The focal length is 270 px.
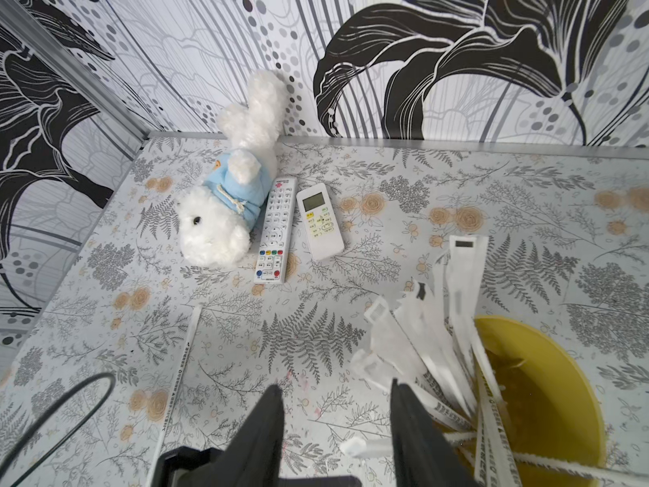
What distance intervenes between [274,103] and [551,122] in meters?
0.422

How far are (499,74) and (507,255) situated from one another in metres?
0.231

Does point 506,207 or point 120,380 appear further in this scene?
point 120,380

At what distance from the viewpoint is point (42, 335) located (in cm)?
53.9

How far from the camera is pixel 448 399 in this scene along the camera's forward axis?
0.620ft

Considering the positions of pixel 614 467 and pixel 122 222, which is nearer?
pixel 614 467

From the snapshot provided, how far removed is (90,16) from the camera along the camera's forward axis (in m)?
0.491

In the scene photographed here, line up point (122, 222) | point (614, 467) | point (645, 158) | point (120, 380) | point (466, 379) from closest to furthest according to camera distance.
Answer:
point (466, 379) < point (614, 467) < point (645, 158) < point (120, 380) < point (122, 222)

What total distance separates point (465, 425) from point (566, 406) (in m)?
0.075

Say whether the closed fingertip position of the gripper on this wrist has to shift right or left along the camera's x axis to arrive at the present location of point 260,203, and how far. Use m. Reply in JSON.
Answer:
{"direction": "left", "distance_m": 0.112}

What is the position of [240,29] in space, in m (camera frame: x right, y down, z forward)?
(-0.128, -0.307, 0.427)

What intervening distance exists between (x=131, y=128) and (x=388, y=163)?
2.197 ft

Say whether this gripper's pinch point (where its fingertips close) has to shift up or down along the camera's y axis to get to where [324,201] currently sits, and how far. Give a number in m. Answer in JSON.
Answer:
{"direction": "up", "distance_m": 0.117}

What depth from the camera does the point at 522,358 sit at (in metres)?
0.226

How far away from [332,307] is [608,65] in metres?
0.448

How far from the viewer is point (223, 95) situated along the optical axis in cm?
55.7

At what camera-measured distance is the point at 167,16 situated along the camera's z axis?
1.465ft

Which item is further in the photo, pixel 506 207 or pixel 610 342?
pixel 506 207

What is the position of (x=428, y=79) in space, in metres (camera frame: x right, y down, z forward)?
(0.155, -0.228, 0.399)

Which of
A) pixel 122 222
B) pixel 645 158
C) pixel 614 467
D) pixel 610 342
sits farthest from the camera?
pixel 122 222

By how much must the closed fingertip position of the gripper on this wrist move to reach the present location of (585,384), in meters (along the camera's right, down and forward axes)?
(0.162, 0.034, 0.072)

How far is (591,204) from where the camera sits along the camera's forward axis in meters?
0.350

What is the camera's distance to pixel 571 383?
7.09 inches

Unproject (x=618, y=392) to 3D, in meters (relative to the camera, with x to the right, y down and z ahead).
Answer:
(0.311, 0.146, 0.272)

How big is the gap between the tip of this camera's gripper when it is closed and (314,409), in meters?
0.298

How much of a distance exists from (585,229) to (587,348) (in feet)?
0.467

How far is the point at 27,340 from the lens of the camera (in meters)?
0.544
